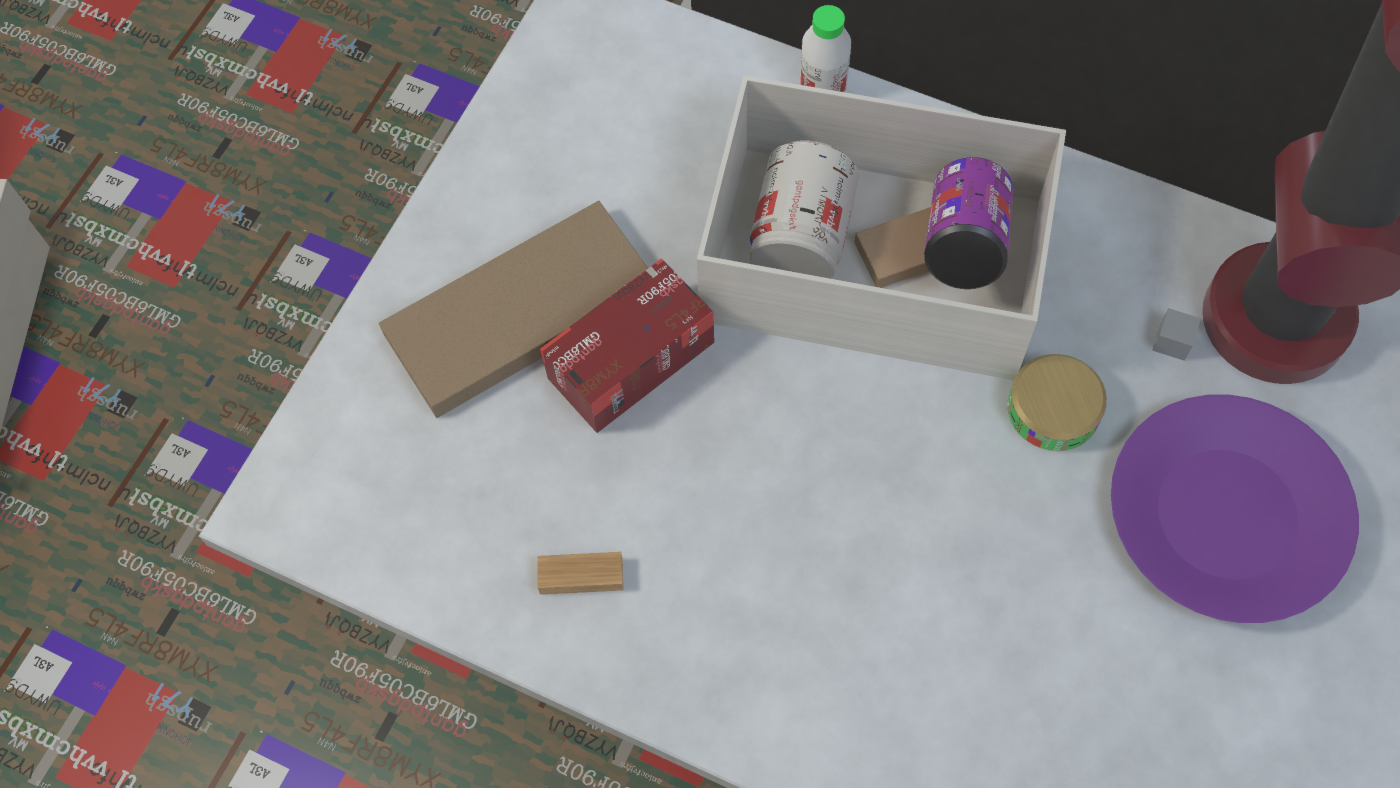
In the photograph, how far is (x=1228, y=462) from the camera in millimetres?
1460

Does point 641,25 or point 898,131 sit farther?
point 641,25

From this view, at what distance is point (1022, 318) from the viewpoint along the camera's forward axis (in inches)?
54.93

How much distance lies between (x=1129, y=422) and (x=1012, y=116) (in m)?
0.780

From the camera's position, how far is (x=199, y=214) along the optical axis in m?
2.584

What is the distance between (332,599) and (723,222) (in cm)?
49.9

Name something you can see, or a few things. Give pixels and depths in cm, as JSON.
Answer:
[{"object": "bottle", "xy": [826, 51], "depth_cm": 154.6}, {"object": "box", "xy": [510, 308], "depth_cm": 151.6}]

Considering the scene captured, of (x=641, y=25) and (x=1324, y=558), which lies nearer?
(x=1324, y=558)

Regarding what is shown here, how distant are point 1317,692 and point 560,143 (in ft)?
2.853

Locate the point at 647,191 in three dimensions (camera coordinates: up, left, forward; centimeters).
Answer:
(20.0, 5.2, 159.7)

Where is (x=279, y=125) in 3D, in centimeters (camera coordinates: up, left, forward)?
(43.9, 68.8, 265.2)

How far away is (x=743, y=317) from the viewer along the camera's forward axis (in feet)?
4.948

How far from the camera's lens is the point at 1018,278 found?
5.067 feet

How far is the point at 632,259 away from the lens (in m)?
1.535

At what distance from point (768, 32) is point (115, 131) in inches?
44.68

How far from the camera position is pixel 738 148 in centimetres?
153.9

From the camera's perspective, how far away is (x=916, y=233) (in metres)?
1.544

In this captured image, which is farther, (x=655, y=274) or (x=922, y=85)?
(x=922, y=85)
